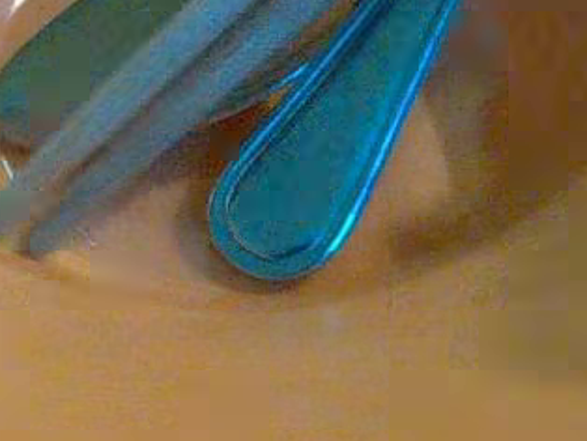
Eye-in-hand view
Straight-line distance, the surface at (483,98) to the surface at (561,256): 4.3cm.
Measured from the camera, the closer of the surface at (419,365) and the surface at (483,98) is the surface at (419,365).
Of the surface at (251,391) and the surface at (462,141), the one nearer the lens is the surface at (251,391).
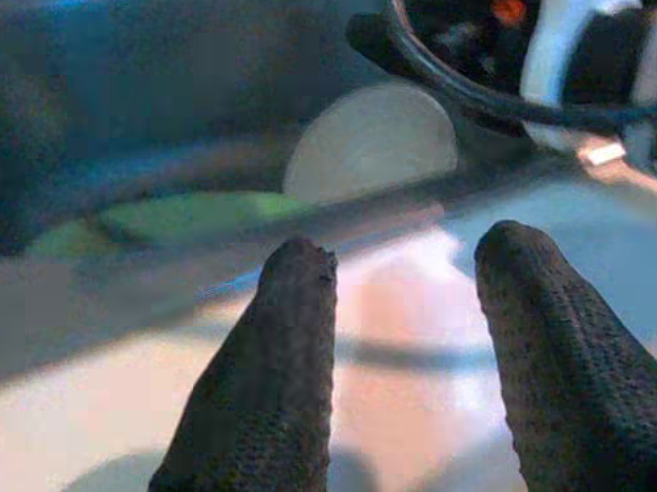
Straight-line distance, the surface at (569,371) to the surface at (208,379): 4.4cm.
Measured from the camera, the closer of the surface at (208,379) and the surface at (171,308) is the surface at (208,379).
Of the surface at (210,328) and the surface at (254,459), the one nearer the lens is the surface at (254,459).
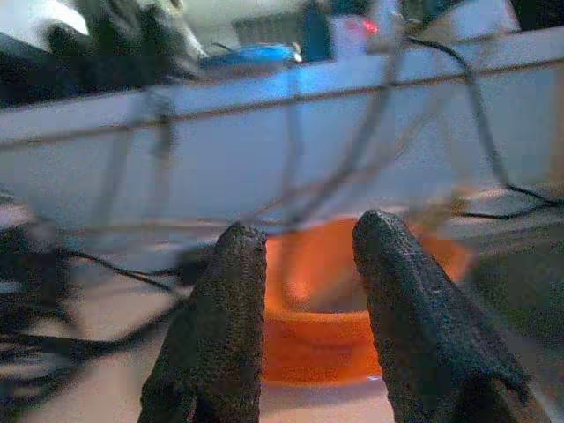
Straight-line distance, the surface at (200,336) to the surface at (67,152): 45.9cm.
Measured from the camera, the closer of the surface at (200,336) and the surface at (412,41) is the surface at (200,336).
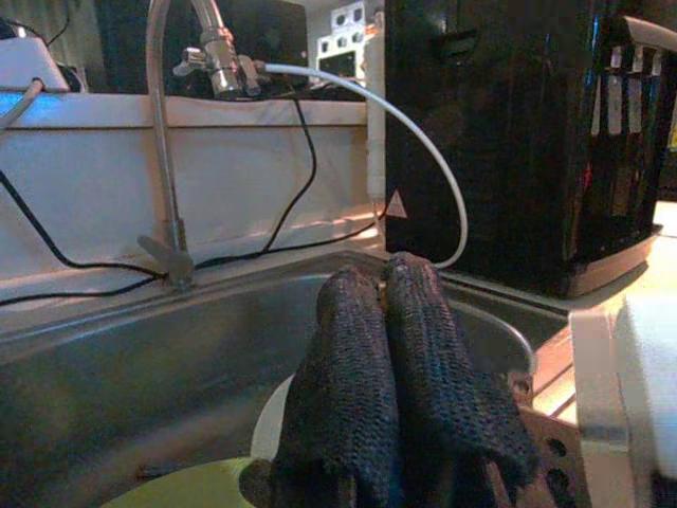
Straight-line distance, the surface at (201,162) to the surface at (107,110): 12.8cm.
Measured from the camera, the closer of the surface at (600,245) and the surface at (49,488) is the surface at (49,488).
